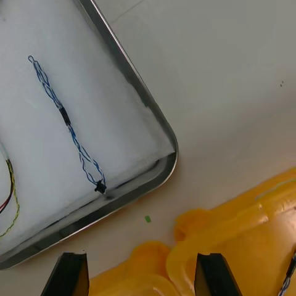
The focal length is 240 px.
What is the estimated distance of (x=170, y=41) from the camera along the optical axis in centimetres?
23.4

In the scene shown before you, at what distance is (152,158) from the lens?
0.25m

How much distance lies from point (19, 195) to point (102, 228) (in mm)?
101

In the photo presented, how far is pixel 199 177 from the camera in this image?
0.826 feet

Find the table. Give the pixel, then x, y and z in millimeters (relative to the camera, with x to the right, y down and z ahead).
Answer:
(216,37), at (65, -105, 229)

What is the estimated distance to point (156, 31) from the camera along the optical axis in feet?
0.77

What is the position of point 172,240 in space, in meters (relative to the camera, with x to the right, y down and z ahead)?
(0.026, 0.101, 0.266)

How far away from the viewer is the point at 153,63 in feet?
0.78

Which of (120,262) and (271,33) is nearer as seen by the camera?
(271,33)

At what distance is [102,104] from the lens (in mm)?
247

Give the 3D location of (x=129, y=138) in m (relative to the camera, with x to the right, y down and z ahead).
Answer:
(-0.019, -0.010, 0.250)

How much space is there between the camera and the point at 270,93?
0.23 meters

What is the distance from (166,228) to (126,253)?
5.5cm

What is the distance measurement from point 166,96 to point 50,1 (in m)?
0.15

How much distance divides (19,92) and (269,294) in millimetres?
340

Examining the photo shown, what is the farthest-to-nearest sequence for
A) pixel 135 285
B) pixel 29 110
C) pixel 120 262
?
pixel 120 262, pixel 29 110, pixel 135 285

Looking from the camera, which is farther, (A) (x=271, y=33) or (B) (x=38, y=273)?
(B) (x=38, y=273)

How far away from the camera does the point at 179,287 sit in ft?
0.65
